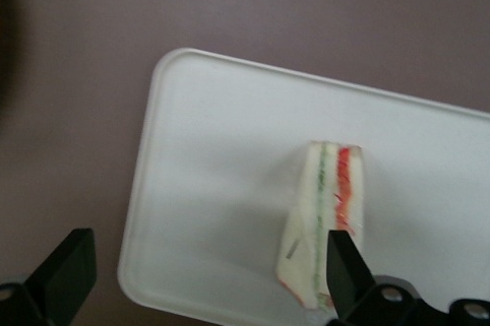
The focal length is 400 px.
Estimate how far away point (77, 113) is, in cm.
39.1
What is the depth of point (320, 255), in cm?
31.1
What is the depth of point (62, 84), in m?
0.389
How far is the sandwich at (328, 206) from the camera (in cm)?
35.4
